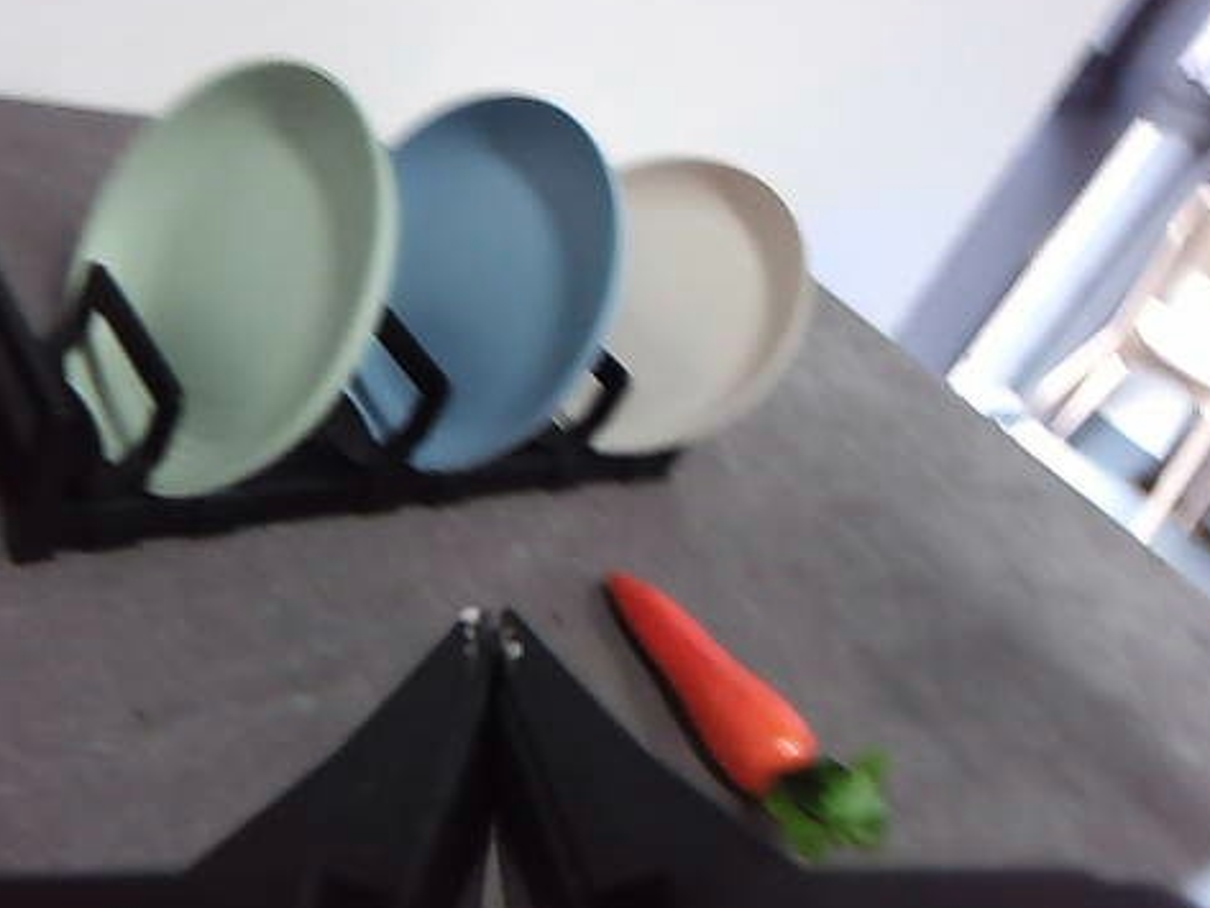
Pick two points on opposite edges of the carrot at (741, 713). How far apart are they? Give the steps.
Real size ≈ 4.6 cm
Edge pixels: (706, 761), (766, 680)
Apparent size = √((766 - 706)² + (761 - 680)²) = 101 px
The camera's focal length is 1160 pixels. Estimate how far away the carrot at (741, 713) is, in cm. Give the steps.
Distance from the camera = focal length · real size / apparent size = 1160 · 4.6 / 101 = 52.8 cm
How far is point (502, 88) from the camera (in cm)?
104.5
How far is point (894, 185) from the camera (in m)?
1.532
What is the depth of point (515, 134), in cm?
62.5
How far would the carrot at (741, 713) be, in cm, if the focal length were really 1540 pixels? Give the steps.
Distance from the camera = focal length · real size / apparent size = 1540 · 4.6 / 101 = 70.1 cm
